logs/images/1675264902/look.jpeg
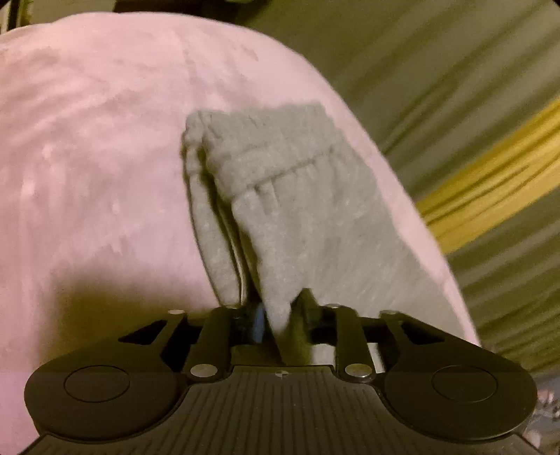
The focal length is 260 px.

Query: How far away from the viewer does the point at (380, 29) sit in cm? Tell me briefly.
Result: I'd say 80.6 cm.
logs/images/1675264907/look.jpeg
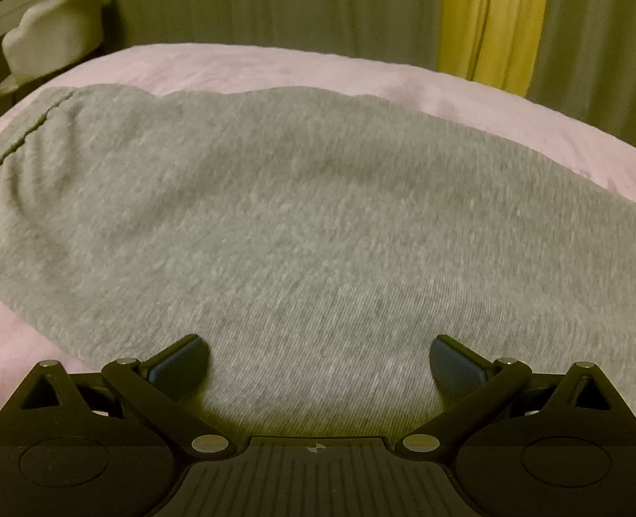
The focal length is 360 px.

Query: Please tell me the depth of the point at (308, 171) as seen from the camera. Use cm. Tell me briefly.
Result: Close to 21.9 cm.
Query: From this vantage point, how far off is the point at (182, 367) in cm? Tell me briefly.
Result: Around 11.3 cm.
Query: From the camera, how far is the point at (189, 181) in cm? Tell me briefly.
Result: That's 21.0 cm.
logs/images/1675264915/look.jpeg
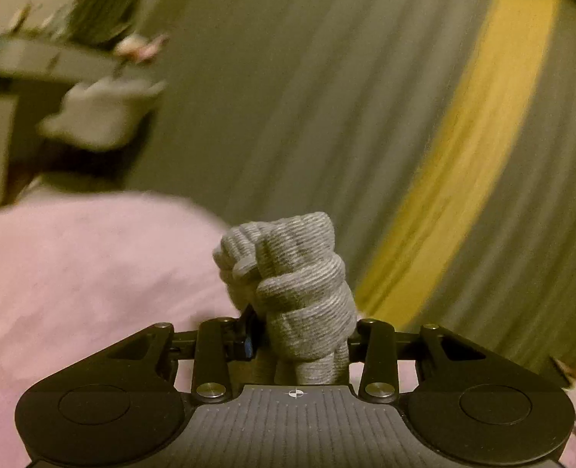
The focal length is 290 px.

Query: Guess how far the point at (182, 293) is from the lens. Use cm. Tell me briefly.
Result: It's about 35.3 cm away.
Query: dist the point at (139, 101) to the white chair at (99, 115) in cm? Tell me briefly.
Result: It's about 19.8 cm.
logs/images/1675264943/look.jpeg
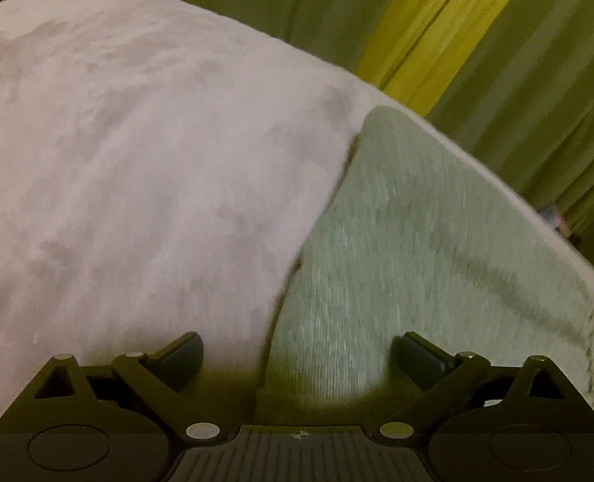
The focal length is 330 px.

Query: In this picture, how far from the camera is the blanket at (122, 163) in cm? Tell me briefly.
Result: 18.7 cm from the camera.
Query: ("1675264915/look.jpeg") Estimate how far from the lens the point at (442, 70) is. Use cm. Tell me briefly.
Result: It's 92.7 cm away.
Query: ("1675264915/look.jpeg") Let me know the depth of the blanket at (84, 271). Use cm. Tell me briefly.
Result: Around 28.3 cm.
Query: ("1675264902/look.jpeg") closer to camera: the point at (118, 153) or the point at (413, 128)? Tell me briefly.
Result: The point at (118, 153) is closest.
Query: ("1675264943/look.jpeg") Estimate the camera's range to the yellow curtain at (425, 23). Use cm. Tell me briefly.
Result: Approximately 84.3 cm.
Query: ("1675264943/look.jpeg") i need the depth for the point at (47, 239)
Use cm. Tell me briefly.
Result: The camera is 13.9 cm from the point at (47, 239).
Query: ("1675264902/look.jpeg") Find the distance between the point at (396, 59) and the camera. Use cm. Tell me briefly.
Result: About 83.8 cm.
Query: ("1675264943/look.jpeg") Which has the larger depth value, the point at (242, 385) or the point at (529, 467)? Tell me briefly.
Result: It's the point at (242, 385).
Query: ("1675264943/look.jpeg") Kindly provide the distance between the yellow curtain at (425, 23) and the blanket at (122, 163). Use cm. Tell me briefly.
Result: Estimated: 108.4 cm.
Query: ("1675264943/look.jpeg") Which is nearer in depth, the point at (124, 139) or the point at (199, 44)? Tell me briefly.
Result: That's the point at (124, 139).
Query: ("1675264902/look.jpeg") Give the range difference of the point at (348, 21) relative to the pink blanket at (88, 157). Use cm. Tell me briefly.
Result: Something like 72.2 cm.
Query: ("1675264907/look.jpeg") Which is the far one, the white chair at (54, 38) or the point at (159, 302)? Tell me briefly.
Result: The white chair at (54, 38).
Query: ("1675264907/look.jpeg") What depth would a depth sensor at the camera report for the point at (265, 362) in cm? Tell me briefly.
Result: Its depth is about 14.7 cm.
